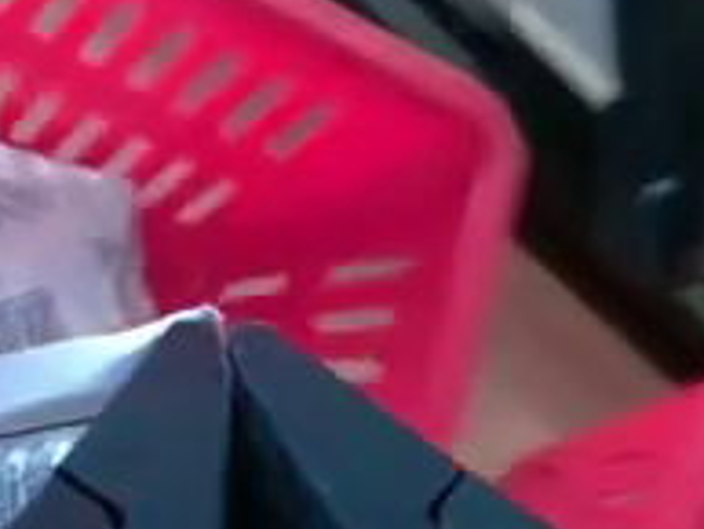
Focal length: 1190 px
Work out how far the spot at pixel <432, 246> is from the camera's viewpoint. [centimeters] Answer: 15 cm
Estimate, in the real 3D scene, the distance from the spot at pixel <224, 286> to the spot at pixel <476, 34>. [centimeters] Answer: 7 cm
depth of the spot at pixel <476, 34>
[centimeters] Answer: 21 cm
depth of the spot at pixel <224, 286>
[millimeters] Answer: 171 mm
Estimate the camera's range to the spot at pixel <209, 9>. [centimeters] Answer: 14 cm
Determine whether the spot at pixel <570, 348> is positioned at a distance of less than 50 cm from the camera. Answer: yes
